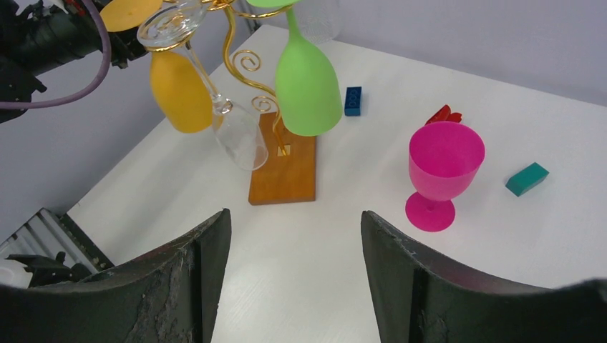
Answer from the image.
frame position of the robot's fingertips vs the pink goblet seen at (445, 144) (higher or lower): lower
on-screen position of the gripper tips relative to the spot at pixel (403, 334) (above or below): above
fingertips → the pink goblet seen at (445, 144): 31 centimeters
